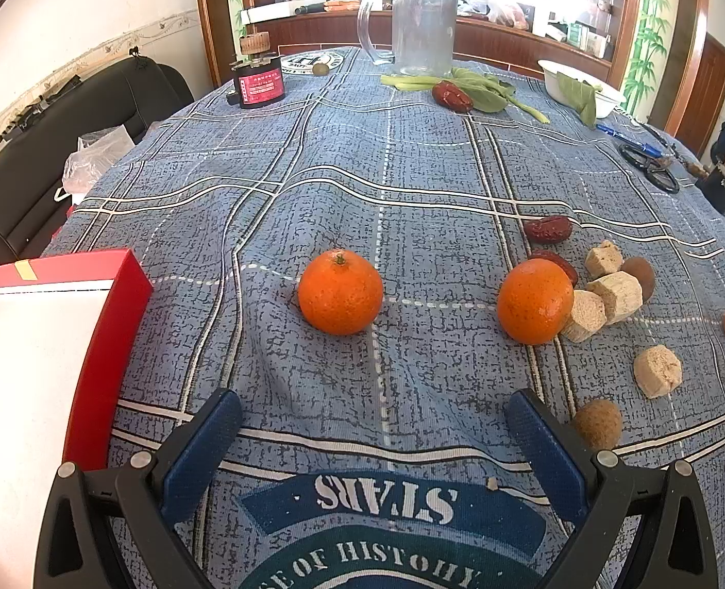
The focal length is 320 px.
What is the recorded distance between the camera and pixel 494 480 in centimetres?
7.9

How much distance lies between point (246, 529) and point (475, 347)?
11.3cm

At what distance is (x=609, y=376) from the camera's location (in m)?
0.111

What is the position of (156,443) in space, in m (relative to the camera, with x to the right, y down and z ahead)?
(-0.084, 0.060, 0.098)

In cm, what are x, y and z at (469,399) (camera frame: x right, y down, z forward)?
(4.0, 4.0, 11.1)

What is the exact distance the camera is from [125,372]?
4.62 inches

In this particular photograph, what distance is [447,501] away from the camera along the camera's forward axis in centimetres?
7.6

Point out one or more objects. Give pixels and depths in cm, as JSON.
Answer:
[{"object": "tablecloth", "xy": [378, 167], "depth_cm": 20.5}, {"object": "open box", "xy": [105, 363], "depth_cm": 10.3}, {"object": "stemmed orange", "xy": [340, 292], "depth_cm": 11.1}, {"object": "mug", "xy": [422, 28], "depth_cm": 27.6}]

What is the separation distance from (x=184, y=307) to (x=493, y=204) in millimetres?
186

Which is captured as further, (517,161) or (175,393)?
(517,161)

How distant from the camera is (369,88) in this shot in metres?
0.324

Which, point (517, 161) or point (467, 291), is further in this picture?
point (517, 161)

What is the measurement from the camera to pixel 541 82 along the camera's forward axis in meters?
0.411

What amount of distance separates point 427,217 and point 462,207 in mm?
25

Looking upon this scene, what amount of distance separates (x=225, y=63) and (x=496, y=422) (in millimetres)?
1585

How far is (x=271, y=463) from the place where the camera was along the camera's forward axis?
9.7cm

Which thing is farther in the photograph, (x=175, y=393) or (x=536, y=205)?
(x=536, y=205)

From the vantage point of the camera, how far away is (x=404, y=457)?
0.089 metres
